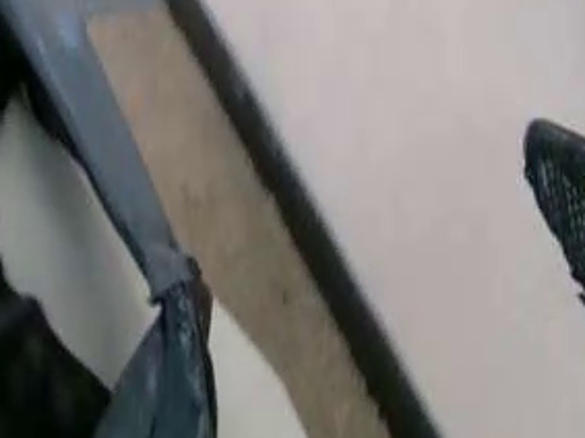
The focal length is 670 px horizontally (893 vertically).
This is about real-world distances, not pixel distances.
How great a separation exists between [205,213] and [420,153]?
0.802 feet

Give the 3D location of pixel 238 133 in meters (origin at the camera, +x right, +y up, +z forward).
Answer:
(-0.058, 0.066, 0.698)

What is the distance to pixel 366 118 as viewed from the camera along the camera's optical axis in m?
0.516

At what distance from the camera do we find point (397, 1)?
0.450 m

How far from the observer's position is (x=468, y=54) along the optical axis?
1.349ft

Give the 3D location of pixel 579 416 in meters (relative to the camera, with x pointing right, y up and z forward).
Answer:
(0.149, -0.077, 0.409)

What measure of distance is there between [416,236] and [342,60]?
4.40 inches

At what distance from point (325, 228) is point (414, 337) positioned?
0.364 feet

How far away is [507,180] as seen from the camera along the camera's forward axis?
41.1cm

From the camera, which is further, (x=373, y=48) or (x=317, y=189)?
(x=317, y=189)

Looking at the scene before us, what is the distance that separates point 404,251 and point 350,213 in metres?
0.063

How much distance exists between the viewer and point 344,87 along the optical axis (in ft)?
1.737

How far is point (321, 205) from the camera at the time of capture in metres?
0.605

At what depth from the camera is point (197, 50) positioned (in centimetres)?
74.4

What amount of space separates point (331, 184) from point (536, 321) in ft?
0.659

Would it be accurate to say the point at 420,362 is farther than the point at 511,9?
Yes

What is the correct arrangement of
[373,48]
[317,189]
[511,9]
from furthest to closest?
[317,189] → [373,48] → [511,9]

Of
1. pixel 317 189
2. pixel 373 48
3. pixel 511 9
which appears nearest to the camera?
pixel 511 9

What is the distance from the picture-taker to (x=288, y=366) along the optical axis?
591 millimetres

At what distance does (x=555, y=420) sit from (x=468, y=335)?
0.065 m

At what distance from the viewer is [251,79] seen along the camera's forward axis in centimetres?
66.6

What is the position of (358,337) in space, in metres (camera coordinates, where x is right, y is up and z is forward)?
(0.050, -0.072, 0.589)
